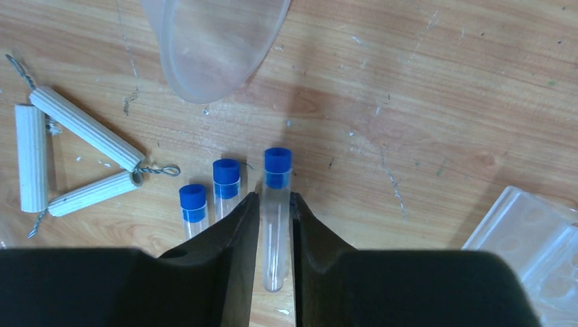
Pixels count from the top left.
Query: Which of the surface at (395, 287) or the surface at (379, 52) is the shorter distance from the camera?
Result: The surface at (395, 287).
Query: Can you tell me whether the surface at (23, 269) or the surface at (152, 162) is closer to the camera?
Result: The surface at (23, 269).
Query: How far off is the surface at (436, 18) from whoever took this picture?
Result: 0.115 meters.
